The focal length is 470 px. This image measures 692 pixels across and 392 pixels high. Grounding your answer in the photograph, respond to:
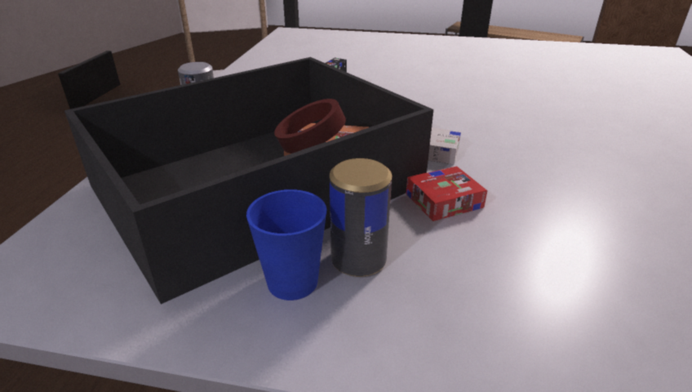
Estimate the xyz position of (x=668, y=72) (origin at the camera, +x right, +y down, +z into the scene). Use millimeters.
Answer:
(783, -300, 1139)

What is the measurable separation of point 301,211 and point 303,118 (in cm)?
19.0

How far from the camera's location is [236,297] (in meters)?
0.510

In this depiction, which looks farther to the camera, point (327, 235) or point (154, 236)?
point (327, 235)

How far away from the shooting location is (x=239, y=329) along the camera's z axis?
473 mm

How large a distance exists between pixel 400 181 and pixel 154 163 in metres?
0.385

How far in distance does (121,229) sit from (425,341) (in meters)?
0.373

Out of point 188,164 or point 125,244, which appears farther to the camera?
point 188,164

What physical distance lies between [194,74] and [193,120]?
0.231 ft

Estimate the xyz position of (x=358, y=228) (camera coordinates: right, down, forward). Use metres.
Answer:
(0.013, 0.034, 0.494)

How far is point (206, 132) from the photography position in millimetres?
768

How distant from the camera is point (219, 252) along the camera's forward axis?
1.703 ft

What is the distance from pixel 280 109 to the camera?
837 mm

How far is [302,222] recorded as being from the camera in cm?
52.2

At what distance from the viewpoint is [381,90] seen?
700mm

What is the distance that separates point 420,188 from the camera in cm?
64.0
